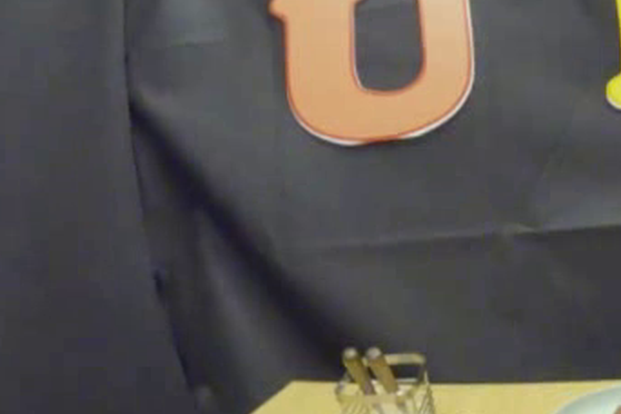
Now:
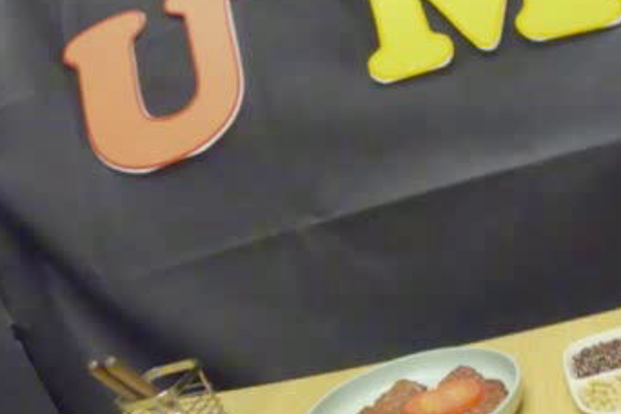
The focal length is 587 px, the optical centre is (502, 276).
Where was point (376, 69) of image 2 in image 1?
[613, 93]
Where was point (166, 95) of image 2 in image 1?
[384, 70]
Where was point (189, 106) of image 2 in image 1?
[409, 87]
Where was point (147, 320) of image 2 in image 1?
[319, 296]
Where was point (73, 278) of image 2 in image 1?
[230, 241]
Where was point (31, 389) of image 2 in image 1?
[160, 345]
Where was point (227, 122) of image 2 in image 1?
[449, 112]
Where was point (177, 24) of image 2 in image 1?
[406, 0]
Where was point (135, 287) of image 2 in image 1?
[303, 263]
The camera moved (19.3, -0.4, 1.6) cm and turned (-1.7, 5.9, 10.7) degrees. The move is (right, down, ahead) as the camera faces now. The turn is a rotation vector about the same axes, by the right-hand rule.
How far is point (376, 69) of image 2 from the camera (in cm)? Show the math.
Same point in image 1: (613, 93)
Lens distortion: too large to triangulate
Depth ≈ 73.2 cm
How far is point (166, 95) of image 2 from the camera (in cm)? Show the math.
Same point in image 1: (384, 70)
Lens distortion: too large to triangulate
Depth ≈ 72.3 cm
